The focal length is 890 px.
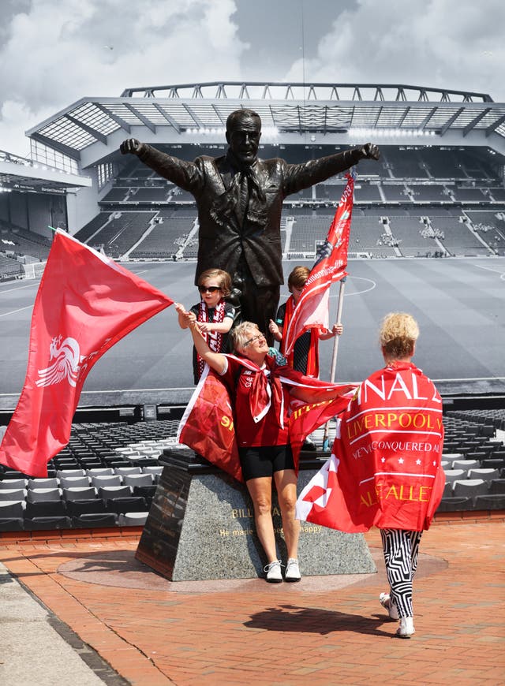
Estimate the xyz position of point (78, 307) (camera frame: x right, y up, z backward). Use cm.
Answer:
(-132, 27, -677)

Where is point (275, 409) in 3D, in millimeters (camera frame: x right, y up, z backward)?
(159, -455, -6066)

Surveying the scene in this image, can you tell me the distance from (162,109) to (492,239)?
2760cm

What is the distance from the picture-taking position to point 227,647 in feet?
14.8

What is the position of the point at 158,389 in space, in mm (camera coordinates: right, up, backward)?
(-2605, -1275, -24578)

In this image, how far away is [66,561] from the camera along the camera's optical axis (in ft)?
23.7

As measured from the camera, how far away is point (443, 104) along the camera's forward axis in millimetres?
70188

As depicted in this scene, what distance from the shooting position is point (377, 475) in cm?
493

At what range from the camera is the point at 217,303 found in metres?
6.41

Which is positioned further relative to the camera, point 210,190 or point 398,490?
point 210,190

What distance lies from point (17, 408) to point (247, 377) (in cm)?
181

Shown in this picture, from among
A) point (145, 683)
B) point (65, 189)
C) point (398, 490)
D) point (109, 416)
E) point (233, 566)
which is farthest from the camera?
point (65, 189)

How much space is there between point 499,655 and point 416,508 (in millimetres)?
909

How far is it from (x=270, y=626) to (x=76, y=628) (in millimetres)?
1066

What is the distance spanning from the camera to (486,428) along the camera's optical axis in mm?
15688

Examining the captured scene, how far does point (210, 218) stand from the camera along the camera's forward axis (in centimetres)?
689

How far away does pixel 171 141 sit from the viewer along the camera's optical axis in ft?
249

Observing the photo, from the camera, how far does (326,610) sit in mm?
5320

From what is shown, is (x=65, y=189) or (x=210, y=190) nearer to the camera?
(x=210, y=190)

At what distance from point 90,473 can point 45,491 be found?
182cm

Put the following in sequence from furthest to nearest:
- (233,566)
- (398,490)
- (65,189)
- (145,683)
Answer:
(65,189) > (233,566) > (398,490) > (145,683)

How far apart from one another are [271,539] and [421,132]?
251 feet

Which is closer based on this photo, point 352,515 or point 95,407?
point 352,515
